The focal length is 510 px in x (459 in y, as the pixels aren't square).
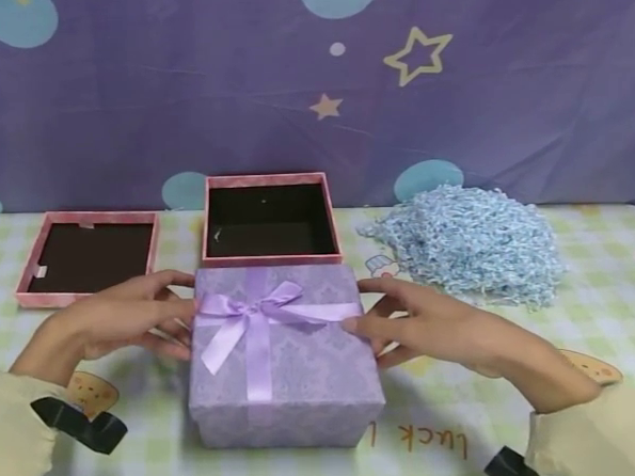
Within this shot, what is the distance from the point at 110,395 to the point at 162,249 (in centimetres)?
22.5

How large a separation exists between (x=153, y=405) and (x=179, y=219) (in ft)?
0.965

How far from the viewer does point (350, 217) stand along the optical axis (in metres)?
0.704

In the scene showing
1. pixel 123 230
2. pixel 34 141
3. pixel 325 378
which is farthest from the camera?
pixel 123 230

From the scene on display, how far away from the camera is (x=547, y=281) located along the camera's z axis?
0.624 metres

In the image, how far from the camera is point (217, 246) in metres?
0.654

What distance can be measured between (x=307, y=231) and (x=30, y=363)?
0.400 metres

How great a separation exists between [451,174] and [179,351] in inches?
17.64

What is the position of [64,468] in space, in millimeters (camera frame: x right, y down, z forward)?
(-231, 238, 431)

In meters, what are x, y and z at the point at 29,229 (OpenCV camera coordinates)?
(-0.390, -0.013, 0.635)

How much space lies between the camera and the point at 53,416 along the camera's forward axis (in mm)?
319

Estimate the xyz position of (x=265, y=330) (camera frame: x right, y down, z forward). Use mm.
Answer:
(-44, 87, 430)

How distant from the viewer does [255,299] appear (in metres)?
0.446

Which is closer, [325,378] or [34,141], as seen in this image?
[325,378]

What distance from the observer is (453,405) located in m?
0.537

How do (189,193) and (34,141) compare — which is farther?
(189,193)

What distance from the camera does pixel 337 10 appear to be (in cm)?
49.9

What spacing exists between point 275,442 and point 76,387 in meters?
0.213

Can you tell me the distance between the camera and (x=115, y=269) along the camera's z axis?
641mm

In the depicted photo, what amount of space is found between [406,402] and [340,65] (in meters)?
0.387

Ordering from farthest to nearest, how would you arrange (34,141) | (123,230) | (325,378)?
(123,230), (34,141), (325,378)

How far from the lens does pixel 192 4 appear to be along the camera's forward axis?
47.3cm
